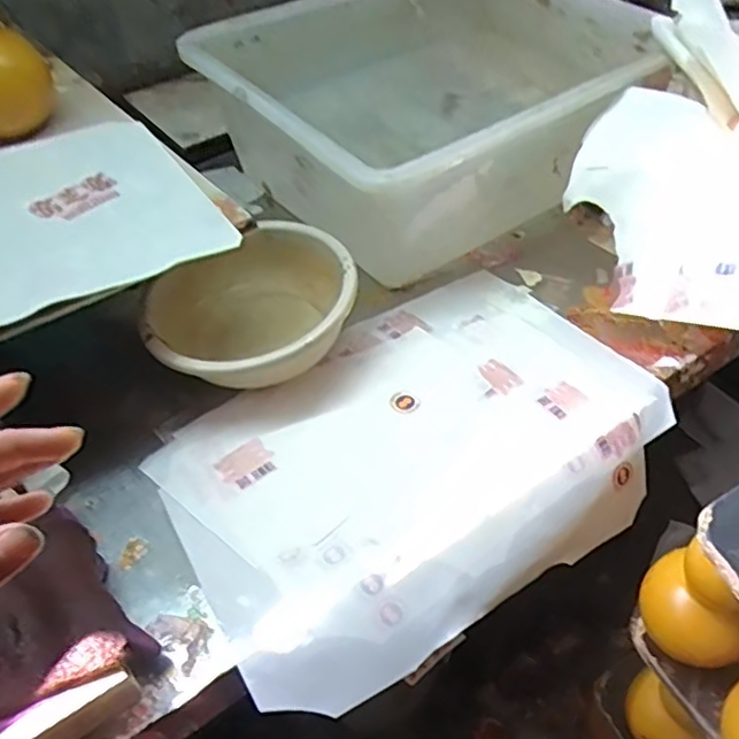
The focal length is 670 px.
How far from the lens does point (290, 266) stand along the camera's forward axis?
719 mm

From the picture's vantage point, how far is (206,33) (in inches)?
32.90

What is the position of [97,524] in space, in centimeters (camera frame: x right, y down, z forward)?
(-21.6, 13.0, 56.4)

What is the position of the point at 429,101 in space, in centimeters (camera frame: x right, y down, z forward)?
(7.9, -30.6, 87.4)

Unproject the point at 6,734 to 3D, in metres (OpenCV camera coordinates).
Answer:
(-0.211, 0.215, 0.391)

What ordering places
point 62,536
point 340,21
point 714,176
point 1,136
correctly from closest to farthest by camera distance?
point 62,536 < point 714,176 < point 1,136 < point 340,21

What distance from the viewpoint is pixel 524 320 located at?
69.7 centimetres

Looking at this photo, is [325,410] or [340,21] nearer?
[325,410]

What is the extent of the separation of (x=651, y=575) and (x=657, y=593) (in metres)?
0.02

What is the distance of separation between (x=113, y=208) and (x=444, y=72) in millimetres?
455

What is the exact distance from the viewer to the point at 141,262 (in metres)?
0.69

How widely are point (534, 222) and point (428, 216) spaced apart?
8.05 inches

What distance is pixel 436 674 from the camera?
3.280 feet

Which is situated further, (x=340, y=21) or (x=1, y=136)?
(x=340, y=21)

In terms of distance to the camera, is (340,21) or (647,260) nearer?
(647,260)

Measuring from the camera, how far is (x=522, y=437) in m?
0.58

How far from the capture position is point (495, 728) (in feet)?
3.10

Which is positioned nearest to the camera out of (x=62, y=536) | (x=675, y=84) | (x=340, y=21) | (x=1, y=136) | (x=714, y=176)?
(x=62, y=536)

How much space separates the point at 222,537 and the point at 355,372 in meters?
0.20

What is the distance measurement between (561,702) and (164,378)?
77.2 centimetres

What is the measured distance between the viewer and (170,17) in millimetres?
1086

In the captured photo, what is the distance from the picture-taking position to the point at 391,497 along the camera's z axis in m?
0.55

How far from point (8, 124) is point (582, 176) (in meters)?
0.55
